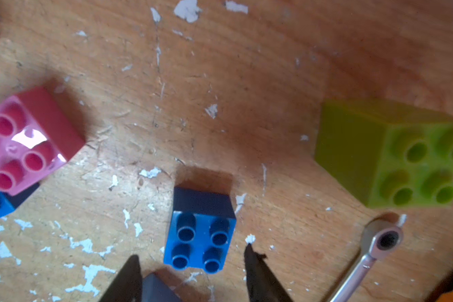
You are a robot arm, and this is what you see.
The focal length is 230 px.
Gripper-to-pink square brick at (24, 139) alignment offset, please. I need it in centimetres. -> Left 7.0cm / up 4.6cm.
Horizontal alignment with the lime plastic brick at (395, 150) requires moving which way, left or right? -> Right.
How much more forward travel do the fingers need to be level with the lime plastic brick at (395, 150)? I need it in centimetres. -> 0.8cm.
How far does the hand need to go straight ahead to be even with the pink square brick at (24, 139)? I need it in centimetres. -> 2.0cm.
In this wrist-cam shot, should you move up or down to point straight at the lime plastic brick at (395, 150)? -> Up.
